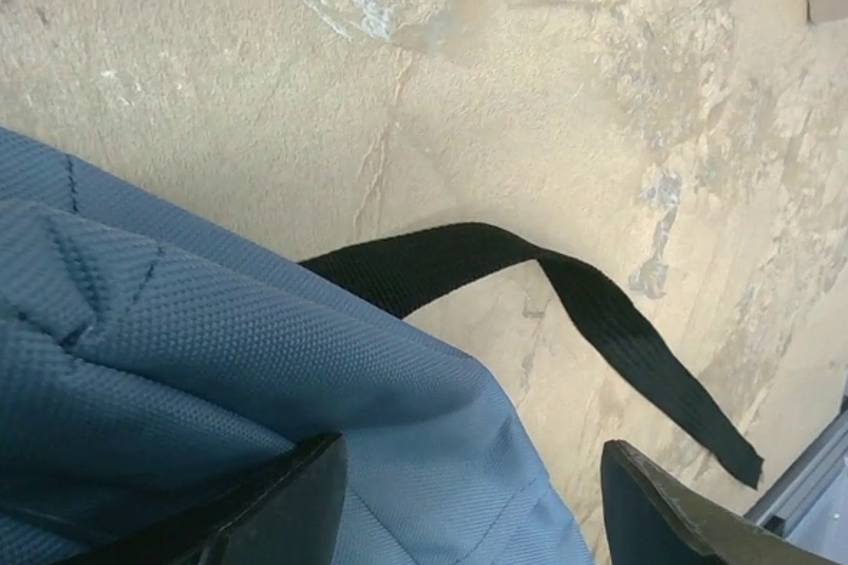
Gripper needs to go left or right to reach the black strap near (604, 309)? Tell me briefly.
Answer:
Right, I think.
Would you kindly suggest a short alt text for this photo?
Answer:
Blue fabric and black strap on a worn beige surface
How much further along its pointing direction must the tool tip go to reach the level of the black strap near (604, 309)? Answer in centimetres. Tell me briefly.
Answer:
Roughly 10.7 centimetres ahead of the tips.
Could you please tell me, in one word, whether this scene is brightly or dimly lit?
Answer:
Brightly
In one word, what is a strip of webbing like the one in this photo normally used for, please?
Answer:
Fastening
